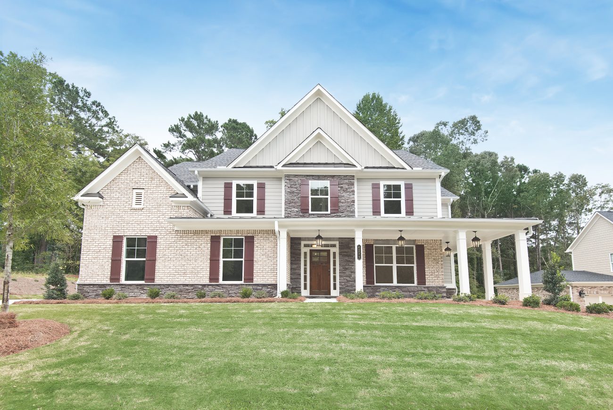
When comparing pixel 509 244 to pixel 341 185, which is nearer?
pixel 341 185

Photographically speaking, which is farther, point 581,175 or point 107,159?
point 581,175

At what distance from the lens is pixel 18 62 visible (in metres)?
11.0

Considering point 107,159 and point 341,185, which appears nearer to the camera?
point 341,185

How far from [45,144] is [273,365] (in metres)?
8.47

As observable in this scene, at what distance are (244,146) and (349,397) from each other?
36367 mm

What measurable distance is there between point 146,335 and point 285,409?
479cm

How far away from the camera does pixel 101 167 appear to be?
32031 millimetres

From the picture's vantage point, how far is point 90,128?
1519 inches

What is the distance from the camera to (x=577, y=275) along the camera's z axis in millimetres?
25781

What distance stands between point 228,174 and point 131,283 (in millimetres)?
6274

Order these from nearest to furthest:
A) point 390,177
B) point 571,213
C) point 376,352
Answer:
point 376,352, point 390,177, point 571,213

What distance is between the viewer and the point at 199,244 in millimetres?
16484

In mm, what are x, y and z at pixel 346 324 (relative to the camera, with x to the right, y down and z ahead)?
(1031, 3093, 10133)

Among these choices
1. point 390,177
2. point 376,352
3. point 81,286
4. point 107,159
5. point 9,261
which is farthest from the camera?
point 107,159

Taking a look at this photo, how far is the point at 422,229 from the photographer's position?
16.1 meters

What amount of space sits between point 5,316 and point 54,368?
333cm

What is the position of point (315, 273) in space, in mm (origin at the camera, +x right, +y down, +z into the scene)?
(421, 3143, 17938)

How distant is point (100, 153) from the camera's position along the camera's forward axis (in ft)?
127

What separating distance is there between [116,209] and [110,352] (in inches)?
376

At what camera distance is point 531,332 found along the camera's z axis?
10.0m

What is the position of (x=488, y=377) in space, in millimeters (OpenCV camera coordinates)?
(3362, 3179, 7223)

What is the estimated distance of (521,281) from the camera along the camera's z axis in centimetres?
1545
